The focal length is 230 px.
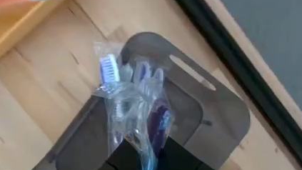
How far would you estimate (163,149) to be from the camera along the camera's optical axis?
88mm

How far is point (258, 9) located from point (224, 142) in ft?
3.700

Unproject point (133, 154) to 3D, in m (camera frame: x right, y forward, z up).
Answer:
(-0.006, 0.080, -0.024)

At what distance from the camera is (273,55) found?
1.249 meters

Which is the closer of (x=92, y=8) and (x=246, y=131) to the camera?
(x=92, y=8)

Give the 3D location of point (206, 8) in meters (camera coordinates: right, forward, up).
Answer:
(0.064, 0.288, 0.089)

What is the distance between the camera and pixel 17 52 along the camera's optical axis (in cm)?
26.3

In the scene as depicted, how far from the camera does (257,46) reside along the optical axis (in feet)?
4.050

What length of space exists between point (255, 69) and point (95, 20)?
0.203m

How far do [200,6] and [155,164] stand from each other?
239 millimetres

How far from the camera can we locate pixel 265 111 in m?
0.302

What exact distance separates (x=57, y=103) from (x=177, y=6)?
189 millimetres

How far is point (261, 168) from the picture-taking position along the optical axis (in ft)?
1.017

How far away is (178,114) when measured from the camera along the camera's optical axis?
0.291 m

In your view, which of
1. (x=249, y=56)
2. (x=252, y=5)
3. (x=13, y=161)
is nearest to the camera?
(x=13, y=161)

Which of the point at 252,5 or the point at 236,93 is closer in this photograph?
the point at 236,93

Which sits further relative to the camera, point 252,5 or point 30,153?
point 252,5

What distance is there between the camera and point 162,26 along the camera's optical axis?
29.4 cm

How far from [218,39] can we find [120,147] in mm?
238

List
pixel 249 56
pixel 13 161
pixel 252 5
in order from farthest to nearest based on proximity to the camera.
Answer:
pixel 252 5 → pixel 249 56 → pixel 13 161

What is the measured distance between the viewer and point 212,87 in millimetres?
301

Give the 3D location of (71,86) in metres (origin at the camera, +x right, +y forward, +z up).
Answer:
(-0.097, 0.272, -0.002)

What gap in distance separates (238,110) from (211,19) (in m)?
0.118
